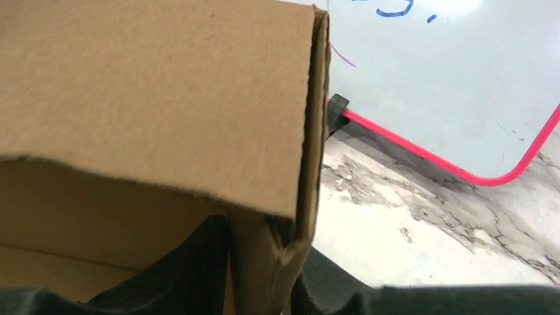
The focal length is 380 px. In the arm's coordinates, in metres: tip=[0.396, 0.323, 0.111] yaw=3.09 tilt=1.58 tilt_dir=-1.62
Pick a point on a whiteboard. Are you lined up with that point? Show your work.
Whiteboard: at (467, 43)
Going straight down, the gripper lands at: (235, 311)
Error right in the picture ≈ 0.151 m
Error up in the picture ≈ 0.160 m
Picture right, in the arm's axes = (cos(yaw), sin(yaw)) = (cos(3.09), sin(3.09)) = (-0.999, 0.052)
Picture up, in the arm's axes = (-sin(yaw), cos(yaw)) = (-0.052, -0.999)
Move = error right * picture right + error up * picture up = 0.151 * (-0.999, 0.052) + 0.160 * (-0.052, -0.999) = (-0.159, -0.152) m
New position = tip + move = (0.396, 0.323) + (-0.159, -0.152) = (0.237, 0.171) m
Distance to move = sqrt((-0.159)^2 + (-0.152)^2) = 0.220 m
Lined up (within 0.02 m)? 0.220 >= 0.02, so no
